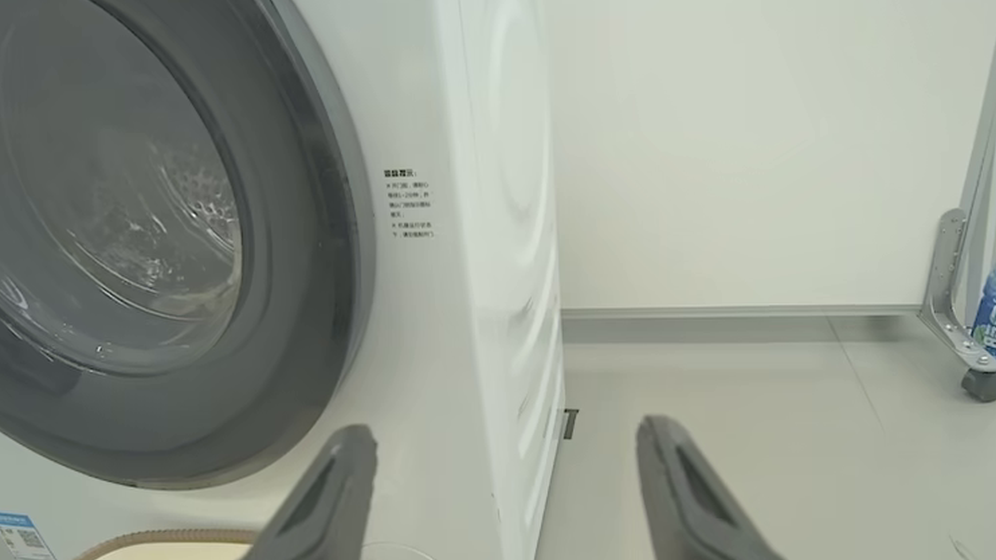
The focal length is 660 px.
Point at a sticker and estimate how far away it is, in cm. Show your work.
Pixel: (407, 187)
Edge pixels: (407, 168), (410, 239)
Apparent size = sqrt((410 - 407)**2 + (239 - 168)**2) = 71 px
Real size ~ 4.6 cm
Depth = focal length * real size / apparent size = 660 * 4.6 / 71 = 42.8 cm
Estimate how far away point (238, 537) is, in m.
0.62
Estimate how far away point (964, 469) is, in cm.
81.0
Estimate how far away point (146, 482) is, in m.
0.57
